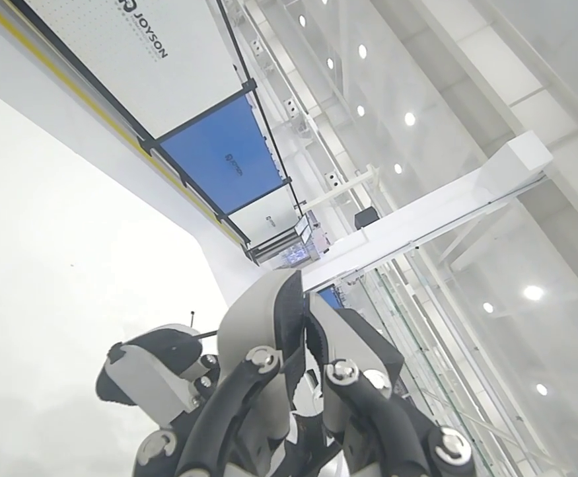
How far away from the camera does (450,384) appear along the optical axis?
4.02 meters

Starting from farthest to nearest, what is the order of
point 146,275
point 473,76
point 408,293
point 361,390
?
point 408,293 → point 473,76 → point 146,275 → point 361,390

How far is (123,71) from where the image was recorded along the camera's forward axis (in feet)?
5.23

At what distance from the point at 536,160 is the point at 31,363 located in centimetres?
333.0

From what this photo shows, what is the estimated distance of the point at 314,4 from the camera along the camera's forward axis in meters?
4.93

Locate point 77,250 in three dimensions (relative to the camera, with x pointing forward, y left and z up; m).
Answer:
(0.349, 0.242, -0.018)

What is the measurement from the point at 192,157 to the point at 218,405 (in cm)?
217.3

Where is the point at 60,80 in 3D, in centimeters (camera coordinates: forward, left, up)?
(149.4, 103.3, 69.6)

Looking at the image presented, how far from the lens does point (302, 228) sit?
3227 mm

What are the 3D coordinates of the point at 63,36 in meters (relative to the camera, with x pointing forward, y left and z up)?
(1.439, 0.964, 0.845)

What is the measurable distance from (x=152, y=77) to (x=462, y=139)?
3.19m

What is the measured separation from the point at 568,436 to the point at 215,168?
15.886ft

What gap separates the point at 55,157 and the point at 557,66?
154.12 inches

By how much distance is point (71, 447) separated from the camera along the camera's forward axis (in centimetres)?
22.6

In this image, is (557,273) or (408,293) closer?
(557,273)

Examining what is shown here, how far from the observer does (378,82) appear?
4390 millimetres

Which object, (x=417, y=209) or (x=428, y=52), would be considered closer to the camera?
(x=417, y=209)

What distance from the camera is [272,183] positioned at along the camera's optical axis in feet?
8.48

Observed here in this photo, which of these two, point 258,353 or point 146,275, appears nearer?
point 258,353

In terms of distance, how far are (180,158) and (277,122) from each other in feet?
10.46

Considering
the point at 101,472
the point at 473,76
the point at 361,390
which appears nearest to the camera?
the point at 361,390

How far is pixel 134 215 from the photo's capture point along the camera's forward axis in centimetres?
51.1

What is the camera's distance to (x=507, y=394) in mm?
3663
